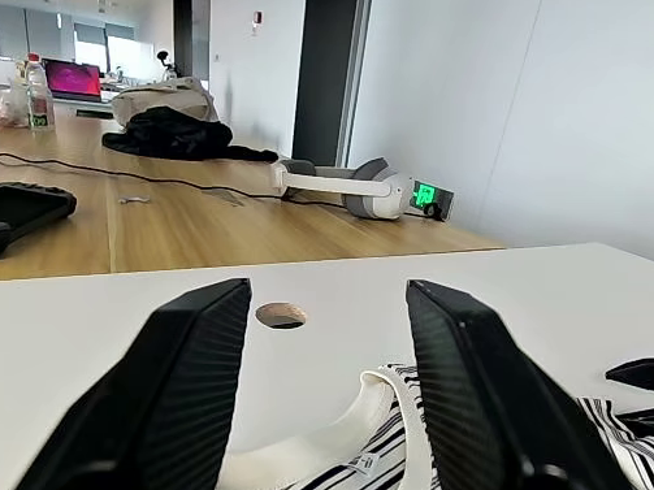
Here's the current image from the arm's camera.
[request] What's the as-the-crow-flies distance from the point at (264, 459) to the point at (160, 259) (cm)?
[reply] Approx. 33.0 centimeters
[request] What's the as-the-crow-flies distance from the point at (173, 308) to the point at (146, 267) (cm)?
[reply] Approx. 40.4 centimeters
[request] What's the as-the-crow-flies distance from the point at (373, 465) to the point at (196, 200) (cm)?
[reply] Approx. 62.7 centimeters
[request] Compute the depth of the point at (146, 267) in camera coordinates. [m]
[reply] Approx. 0.443 meters
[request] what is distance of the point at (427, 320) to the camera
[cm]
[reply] Approx. 8.5 centimeters
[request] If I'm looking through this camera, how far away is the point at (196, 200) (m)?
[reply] Approx. 0.740 meters
